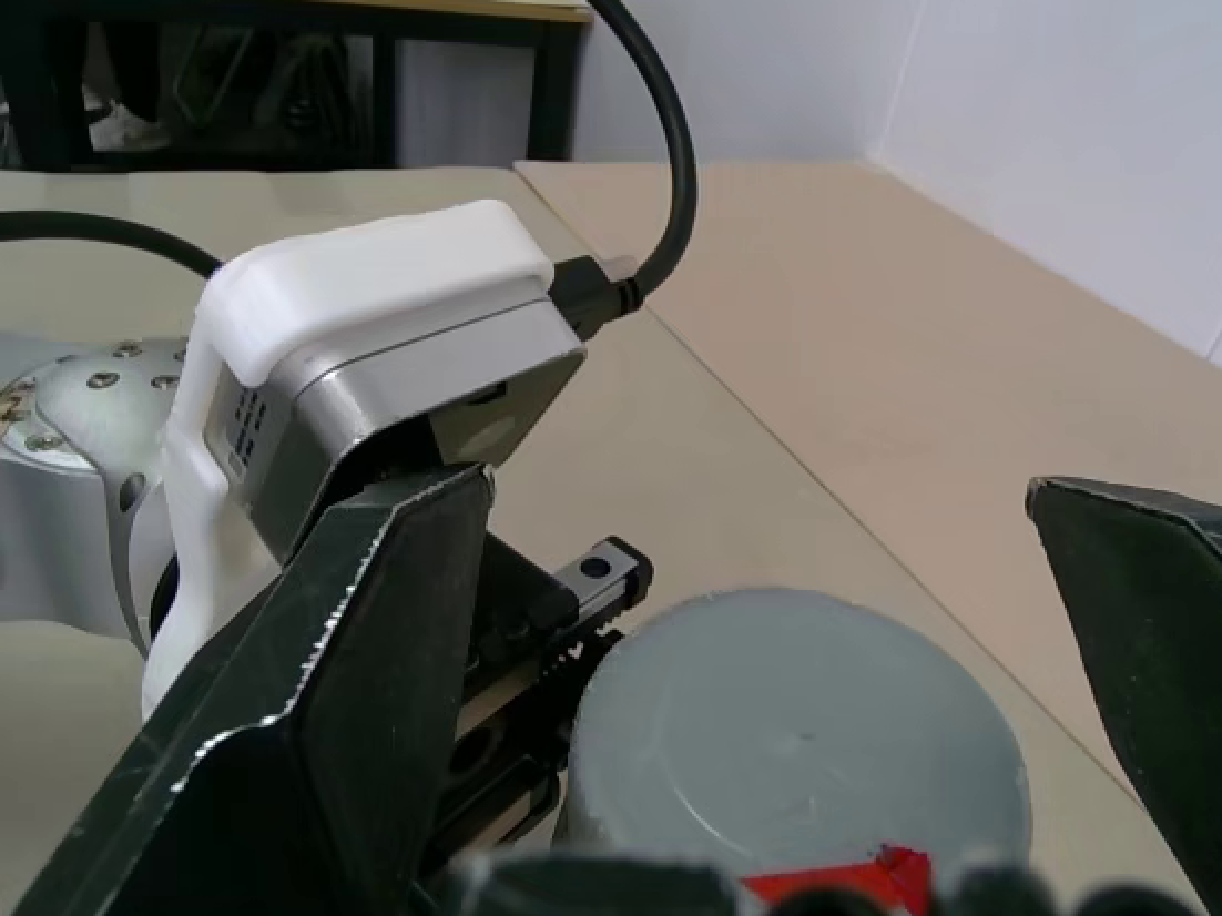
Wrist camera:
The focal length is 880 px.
Prompt: Actual length of the grey lid, please. Give it in meters. Format: JSON
Response: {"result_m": 0.048}

Prompt: i need the depth for the grey lid
Give it in meters. Format: JSON
Response: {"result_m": 0.090}

